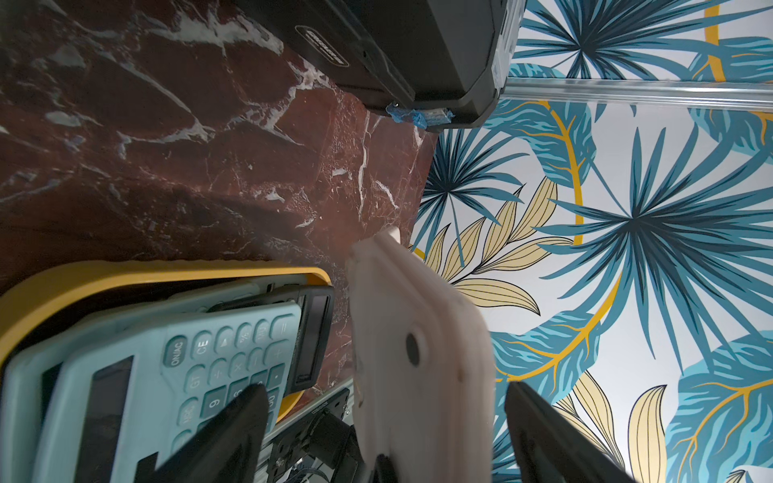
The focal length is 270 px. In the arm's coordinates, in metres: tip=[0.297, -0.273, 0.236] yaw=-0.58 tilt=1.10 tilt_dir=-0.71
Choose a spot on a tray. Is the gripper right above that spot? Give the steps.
Tray: at (126, 271)
Spot straight below the gripper: (93, 234)
Error right in the image ≈ -0.008 m, after correcting for the viewing angle (in raw pixels, the point is right of the landing spot)
Error up in the image ≈ 0.000 m
Image right, in the arm's axes = (cos(yaw), sin(yaw)) = (cos(-0.58), sin(-0.58)) = (0.836, -0.548)
Image up, in the arm's axes = (-sin(yaw), cos(yaw)) = (0.548, 0.836)
Move = error right × image right + error up × image up = -0.008 × (0.836, -0.548) + 0.000 × (0.548, 0.836) = (-0.007, 0.004) m
Target = tip + move = (0.297, -0.273) + (-0.007, 0.004) = (0.290, -0.269) m
Length of the move = √((-0.007)² + 0.004²) = 0.008 m
Lined up (within 0.02 m)? 0.008 < 0.02, so yes
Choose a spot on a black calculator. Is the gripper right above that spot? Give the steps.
Black calculator: at (315, 334)
Spot straight below the gripper: (93, 234)
Error right in the image ≈ 0.099 m
Error up in the image ≈ -0.161 m
Image right, in the arm's axes = (cos(yaw), sin(yaw)) = (cos(-0.58), sin(-0.58)) = (0.836, -0.548)
Image up, in the arm's axes = (-sin(yaw), cos(yaw)) = (0.548, 0.836)
Move = error right × image right + error up × image up = 0.099 × (0.836, -0.548) + (-0.161) × (0.548, 0.836) = (-0.005, -0.189) m
Target = tip + move = (0.297, -0.273) + (-0.005, -0.189) = (0.292, -0.462) m
Length of the move = √((-0.005)² + (-0.189)²) = 0.189 m
Lined up (within 0.02 m)? 0.189 ≥ 0.02, so no
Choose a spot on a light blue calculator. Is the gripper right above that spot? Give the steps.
Light blue calculator: at (189, 376)
Spot straight below the gripper: (93, 234)
Error right in the image ≈ -0.015 m, after correcting for the viewing angle (in raw pixels, the point is right of the landing spot)
Error up in the image ≈ -0.064 m
Image right, in the arm's axes = (cos(yaw), sin(yaw)) = (cos(-0.58), sin(-0.58)) = (0.836, -0.548)
Image up, in the arm's axes = (-sin(yaw), cos(yaw)) = (0.548, 0.836)
Move = error right × image right + error up × image up = -0.015 × (0.836, -0.548) + (-0.064) × (0.548, 0.836) = (-0.048, -0.045) m
Target = tip + move = (0.297, -0.273) + (-0.048, -0.045) = (0.249, -0.318) m
Length of the move = √((-0.048)² + (-0.045)²) = 0.066 m
Lined up (within 0.02 m)? 0.066 ≥ 0.02, so no
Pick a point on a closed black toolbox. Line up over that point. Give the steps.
Closed black toolbox: at (397, 42)
Spot straight below the gripper: (93, 234)
Error right in the image ≈ 0.174 m
Error up in the image ≈ 0.099 m
Image right, in the arm's axes = (cos(yaw), sin(yaw)) = (cos(-0.58), sin(-0.58)) = (0.836, -0.548)
Image up, in the arm's axes = (-sin(yaw), cos(yaw)) = (0.548, 0.836)
Move = error right × image right + error up × image up = 0.174 × (0.836, -0.548) + 0.099 × (0.548, 0.836) = (0.200, -0.013) m
Target = tip + move = (0.297, -0.273) + (0.200, -0.013) = (0.497, -0.286) m
Length of the move = √(0.200² + (-0.013)²) = 0.200 m
Lined up already (within 0.02 m)? 0.200 ≥ 0.02, so no
